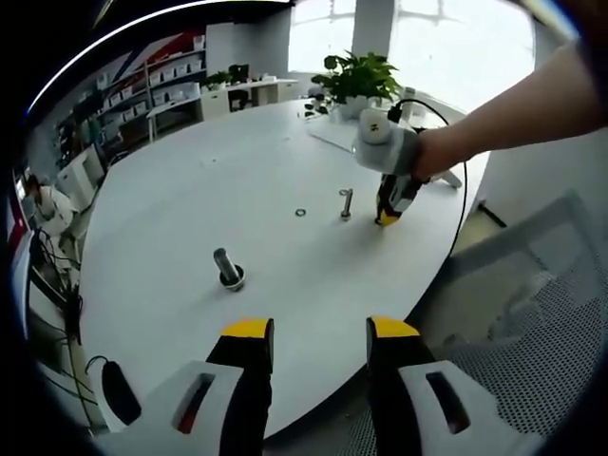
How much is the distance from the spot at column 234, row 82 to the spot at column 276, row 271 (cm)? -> 399.0 cm
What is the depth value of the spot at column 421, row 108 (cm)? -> 115.3 cm
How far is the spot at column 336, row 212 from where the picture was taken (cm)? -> 37.8 cm
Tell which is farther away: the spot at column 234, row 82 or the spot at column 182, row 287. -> the spot at column 234, row 82
